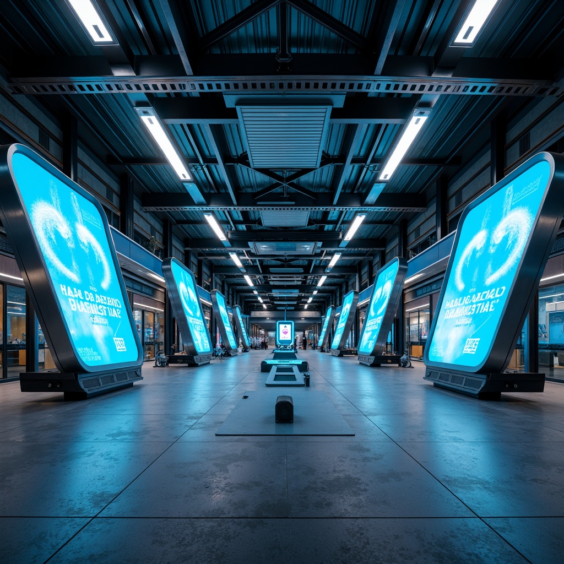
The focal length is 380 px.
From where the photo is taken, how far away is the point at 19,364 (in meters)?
9.55

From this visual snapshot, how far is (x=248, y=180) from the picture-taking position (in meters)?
13.7

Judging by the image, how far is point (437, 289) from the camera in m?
15.7

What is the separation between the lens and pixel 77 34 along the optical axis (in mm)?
7188

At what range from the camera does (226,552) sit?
1.73 metres

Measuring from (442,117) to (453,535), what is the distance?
1022 centimetres

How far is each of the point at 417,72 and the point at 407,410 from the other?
18.2 feet

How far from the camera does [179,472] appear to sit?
2723 mm

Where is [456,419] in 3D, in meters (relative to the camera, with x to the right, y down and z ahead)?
(2.08, 1.64, 4.51)

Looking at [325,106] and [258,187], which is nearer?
[325,106]

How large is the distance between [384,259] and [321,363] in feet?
31.9

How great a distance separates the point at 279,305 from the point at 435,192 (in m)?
38.8

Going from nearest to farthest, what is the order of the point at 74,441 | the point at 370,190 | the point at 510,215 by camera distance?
the point at 74,441 → the point at 510,215 → the point at 370,190

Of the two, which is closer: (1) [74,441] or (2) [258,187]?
(1) [74,441]

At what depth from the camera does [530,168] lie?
18.5ft

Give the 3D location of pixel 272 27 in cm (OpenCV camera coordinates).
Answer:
(-18, -464, 690)

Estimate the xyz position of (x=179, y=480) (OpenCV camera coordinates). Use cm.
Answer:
(-70, 135, 258)

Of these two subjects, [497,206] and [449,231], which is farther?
[449,231]

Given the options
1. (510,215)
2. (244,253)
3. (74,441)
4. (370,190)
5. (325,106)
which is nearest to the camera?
(74,441)

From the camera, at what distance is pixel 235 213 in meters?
17.2

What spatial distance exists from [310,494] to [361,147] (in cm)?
1068

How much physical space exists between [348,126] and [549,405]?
7830mm

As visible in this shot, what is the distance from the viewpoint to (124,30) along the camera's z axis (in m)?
6.91
